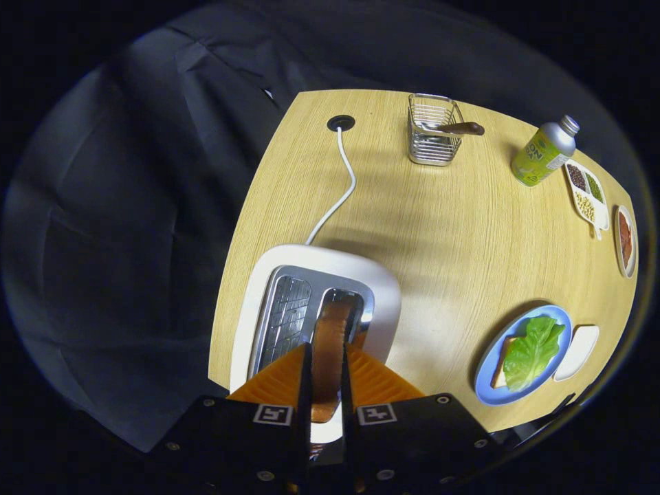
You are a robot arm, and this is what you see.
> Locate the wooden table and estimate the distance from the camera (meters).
x=464, y=234, 0.290 meters
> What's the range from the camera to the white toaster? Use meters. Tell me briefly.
0.152 meters, roughly.
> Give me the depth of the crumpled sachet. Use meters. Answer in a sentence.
I can't spot any crumpled sachet.
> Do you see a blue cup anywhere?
no
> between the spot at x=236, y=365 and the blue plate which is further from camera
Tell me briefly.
The blue plate.
